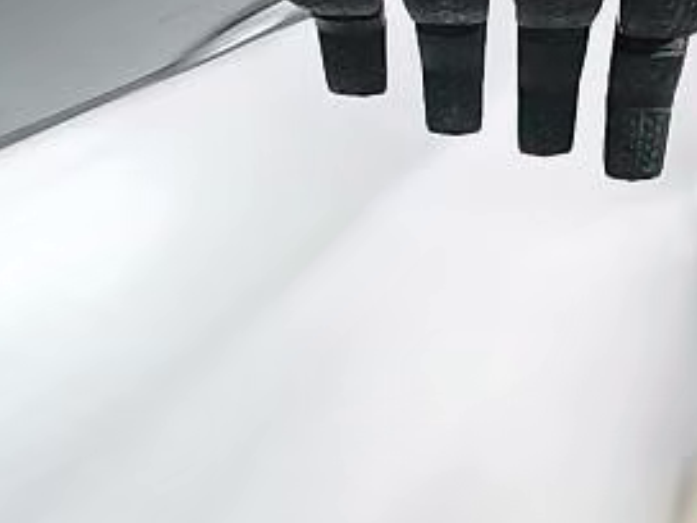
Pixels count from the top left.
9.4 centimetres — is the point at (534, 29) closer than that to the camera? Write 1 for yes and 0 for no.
0

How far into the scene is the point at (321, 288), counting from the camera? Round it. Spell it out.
eighty-eight centimetres

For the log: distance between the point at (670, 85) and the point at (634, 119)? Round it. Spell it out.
one centimetre

